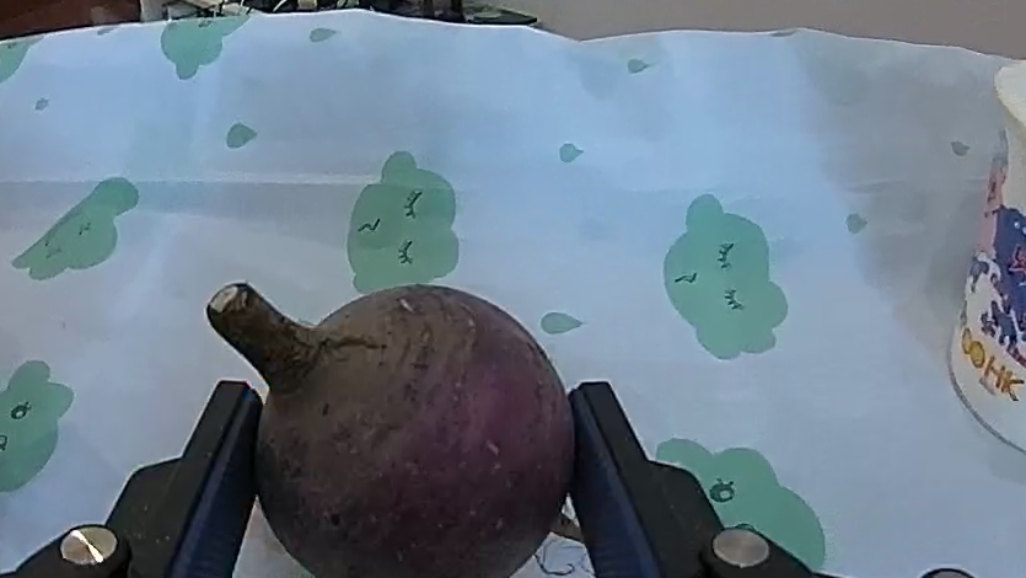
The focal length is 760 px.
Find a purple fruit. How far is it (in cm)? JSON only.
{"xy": [415, 421], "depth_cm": 9.3}
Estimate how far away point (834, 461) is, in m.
0.179
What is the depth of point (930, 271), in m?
0.232
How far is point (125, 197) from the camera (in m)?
0.322
